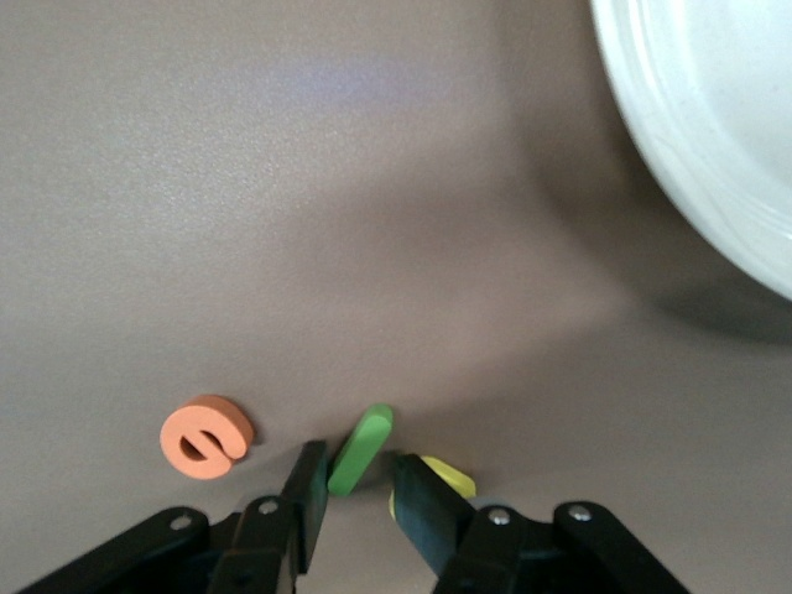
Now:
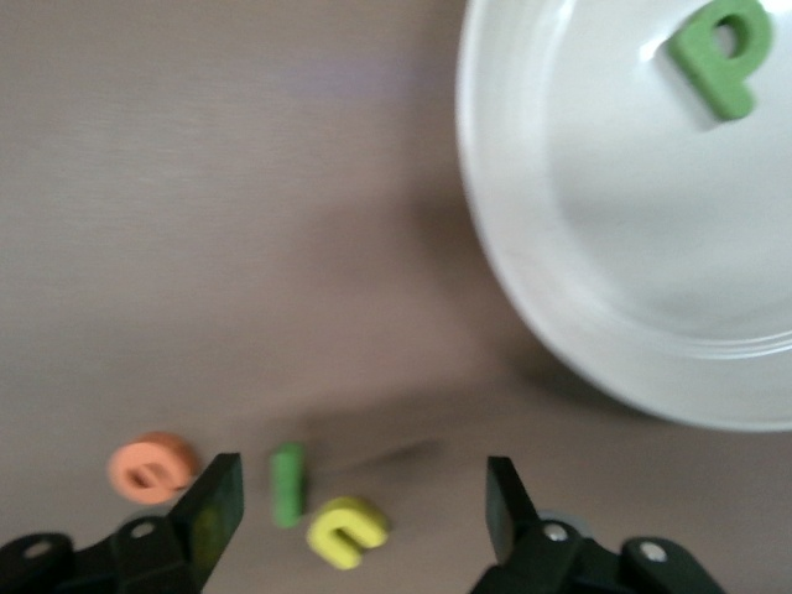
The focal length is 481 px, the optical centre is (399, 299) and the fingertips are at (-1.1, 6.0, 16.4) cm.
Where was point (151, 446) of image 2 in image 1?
[204, 408]
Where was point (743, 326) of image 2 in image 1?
out of view
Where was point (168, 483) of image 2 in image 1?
[227, 453]
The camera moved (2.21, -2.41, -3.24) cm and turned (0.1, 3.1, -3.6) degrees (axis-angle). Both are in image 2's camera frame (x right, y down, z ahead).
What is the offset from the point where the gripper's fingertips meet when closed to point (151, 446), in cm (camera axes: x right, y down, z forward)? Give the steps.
Same point in image 1: (204, 408)
Lens distortion: small
With the camera's turn undone = (204, 408) rotated by (-0.1, -3.1, 3.6) degrees = (166, 398)
Shift in y = 398 - 446 = -48 px
Pixels from centre = 398 - 299 = 99 px
Depth = (focal length * move down - pixels from centre * move ahead) / shift = (481 * (-2.41) - 99 * (-3.24)) / (-48) = (-1159.21 - (-320.76)) / (-48) = -838.45 / (-48) = 17.5 cm
Right of the camera = (x - centre x) * depth / focal length = (151 - 399) * 17.5 / 481 = -9.0 cm
Down from the camera = (y - centre y) * depth / focal length = (446 - 299) * 17.5 / 481 = 5.3 cm
Offset = (right, down, depth) - fingertips = (-9.0, 5.3, 17.5) - (-1.1, 6.0, 16.4) = (-7.9, -0.7, 1.1) cm
Between the fingers? no
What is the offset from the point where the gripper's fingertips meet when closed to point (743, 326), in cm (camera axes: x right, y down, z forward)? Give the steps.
Same point in image 1: out of view, so can't triangulate
Depth ≈ 16.2 cm
Right of the camera = (x - centre x) * depth / focal length = (743 - 399) * 16.2 / 481 = 11.6 cm
Down from the camera = (y - centre y) * depth / focal length = (326 - 299) * 16.2 / 481 = 0.9 cm
Offset = (right, down, depth) - fingertips = (11.6, 0.9, 16.2) - (-1.1, 6.0, 16.4) = (12.7, -5.1, -0.2) cm
Between the fingers? no
